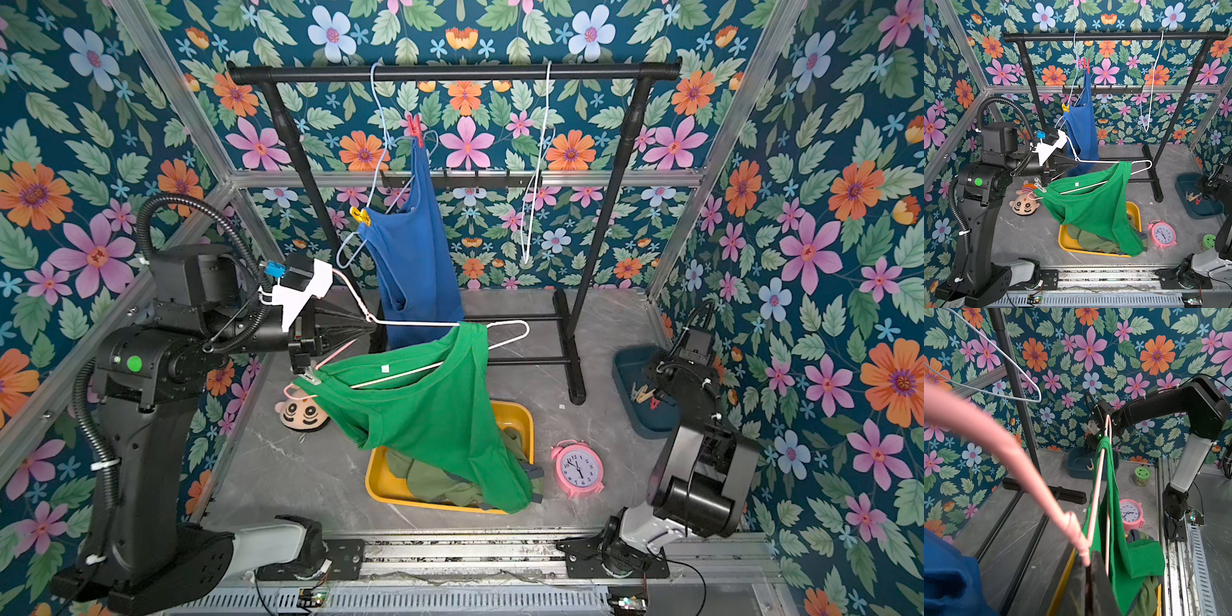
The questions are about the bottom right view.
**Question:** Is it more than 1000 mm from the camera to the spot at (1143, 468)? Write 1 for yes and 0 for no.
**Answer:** 0

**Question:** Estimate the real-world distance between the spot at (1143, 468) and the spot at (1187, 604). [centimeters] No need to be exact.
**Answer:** It comes to 47 cm.

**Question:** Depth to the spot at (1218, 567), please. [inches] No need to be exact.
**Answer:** It's 20 in away.

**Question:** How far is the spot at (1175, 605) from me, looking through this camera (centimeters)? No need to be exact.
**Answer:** Maybe 45 cm.

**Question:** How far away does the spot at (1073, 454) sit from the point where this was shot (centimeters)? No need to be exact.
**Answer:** The depth is 91 cm.

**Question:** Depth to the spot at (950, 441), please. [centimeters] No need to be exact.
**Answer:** It's roughly 64 cm from the lens.

